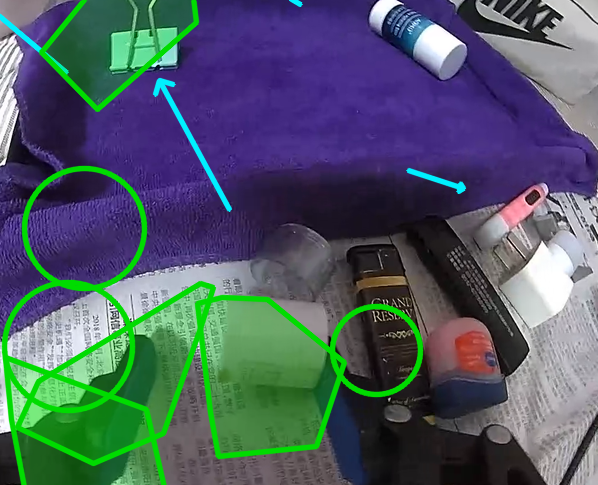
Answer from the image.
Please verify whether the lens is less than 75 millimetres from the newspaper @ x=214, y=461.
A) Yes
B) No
B)
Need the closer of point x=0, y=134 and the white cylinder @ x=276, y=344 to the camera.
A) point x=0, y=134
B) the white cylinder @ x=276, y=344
B)
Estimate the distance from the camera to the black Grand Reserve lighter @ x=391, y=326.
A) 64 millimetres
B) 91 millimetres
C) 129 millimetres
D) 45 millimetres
C)
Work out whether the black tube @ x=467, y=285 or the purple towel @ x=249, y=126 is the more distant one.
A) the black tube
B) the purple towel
B)
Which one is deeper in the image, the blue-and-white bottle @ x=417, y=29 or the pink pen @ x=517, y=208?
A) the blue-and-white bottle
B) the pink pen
A)
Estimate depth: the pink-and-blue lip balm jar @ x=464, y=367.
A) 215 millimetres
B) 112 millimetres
B)
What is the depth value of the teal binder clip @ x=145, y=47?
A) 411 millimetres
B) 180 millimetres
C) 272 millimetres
B)
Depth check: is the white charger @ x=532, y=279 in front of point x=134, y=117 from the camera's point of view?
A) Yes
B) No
A)
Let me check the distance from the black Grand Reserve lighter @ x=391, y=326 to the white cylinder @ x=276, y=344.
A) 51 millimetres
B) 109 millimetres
A)
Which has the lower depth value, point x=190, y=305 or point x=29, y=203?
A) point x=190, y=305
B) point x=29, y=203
B)
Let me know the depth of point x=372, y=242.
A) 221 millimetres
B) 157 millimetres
B)
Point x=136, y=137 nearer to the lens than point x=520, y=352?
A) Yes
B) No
B)
